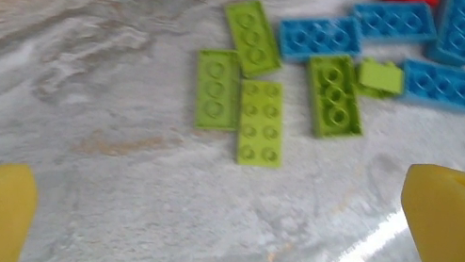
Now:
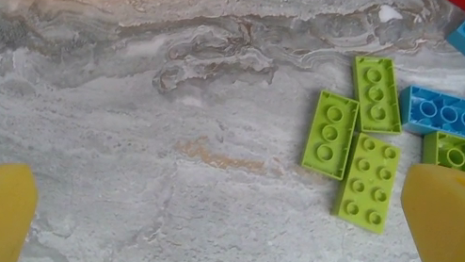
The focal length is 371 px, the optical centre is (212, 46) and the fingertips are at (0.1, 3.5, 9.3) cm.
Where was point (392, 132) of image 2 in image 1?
[273, 69]
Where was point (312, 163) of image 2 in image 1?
[204, 123]
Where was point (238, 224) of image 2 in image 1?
[151, 202]
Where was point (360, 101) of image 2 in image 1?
[239, 49]
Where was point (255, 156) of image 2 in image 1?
[152, 132]
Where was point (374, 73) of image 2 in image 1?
[246, 18]
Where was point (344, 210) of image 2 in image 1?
[242, 157]
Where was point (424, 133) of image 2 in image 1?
[303, 61]
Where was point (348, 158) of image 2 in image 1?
[238, 107]
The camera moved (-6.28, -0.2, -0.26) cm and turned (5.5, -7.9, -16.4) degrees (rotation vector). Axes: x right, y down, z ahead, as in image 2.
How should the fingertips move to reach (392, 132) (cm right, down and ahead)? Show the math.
Same point in image 1: (273, 69)
Lens distortion: small
Without the rotation = (273, 69) rotated by (-5.5, 7.9, 16.4) degrees = (313, 131)
Parallax in x = 313 - 392 = -79 px
Pixels from centre = 313 - 212 = 101 px
Depth = (focal length × move right - pixels from centre × move ahead) / parallax = (371 × (-6.28) - 101 × (-0.26)) / (-79) = (-2329.88 - (-26.26)) / (-79) = -2303.62 / (-79) = 29.2 cm
Right of the camera = (x - centre x) × depth / focal length = (392 - 212) × 29.2 / 371 = 14.2 cm
Down from the camera = (y - centre y) × depth / focal length = (132 - 46) × 29.2 / 371 = 6.8 cm
From the fingertips = (right, down, depth) - fingertips = (14.2, 6.8, 29.2) - (0.1, 3.5, 9.3) = (14.1, 3.3, 19.9) cm
Between the fingers? no
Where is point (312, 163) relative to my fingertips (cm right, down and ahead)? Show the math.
Same point in image 1: (204, 123)
Lens distortion: small
Without the rotation = (204, 123) rotated by (-5.5, 7.9, 16.4) degrees = (228, 163)
Parallax in x = 228 - 312 = -84 px
Pixels from centre = 228 - 212 = 16 px
Depth = (focal length × move right - pixels from centre × move ahead) / parallax = (371 × (-6.28) - 16 × (-0.26)) / (-84) = (-2329.88 - (-4.16)) / (-84) = -2325.72 / (-84) = 27.7 cm
Right of the camera = (x - centre x) × depth / focal length = (312 - 212) × 27.7 / 371 = 7.5 cm
Down from the camera = (y - centre y) × depth / focal length = (163 - 46) × 27.7 / 371 = 8.7 cm
From the fingertips = (right, down, depth) - fingertips = (7.5, 8.7, 27.7) - (0.1, 3.5, 9.3) = (7.4, 5.2, 18.4) cm
Between the fingers? no
